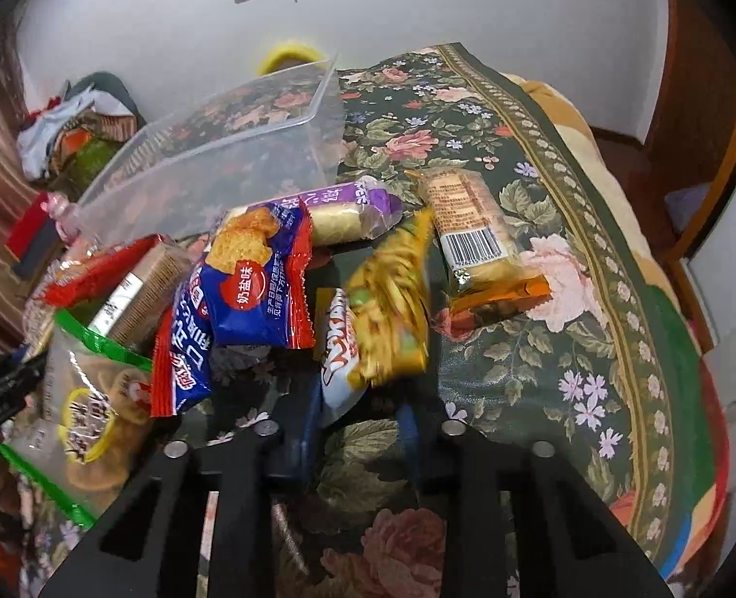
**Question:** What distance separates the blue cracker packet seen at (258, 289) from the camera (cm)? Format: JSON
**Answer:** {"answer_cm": 9.4}

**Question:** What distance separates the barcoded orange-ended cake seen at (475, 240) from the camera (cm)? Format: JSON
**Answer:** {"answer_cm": 12.8}

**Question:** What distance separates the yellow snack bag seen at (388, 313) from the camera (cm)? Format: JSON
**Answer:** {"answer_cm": 10.1}

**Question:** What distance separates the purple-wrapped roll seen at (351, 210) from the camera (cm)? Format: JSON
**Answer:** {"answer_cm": 15.2}

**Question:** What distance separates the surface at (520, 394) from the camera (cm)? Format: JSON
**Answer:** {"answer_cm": 10.8}

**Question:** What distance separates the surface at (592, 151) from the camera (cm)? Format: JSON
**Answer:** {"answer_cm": 22.1}

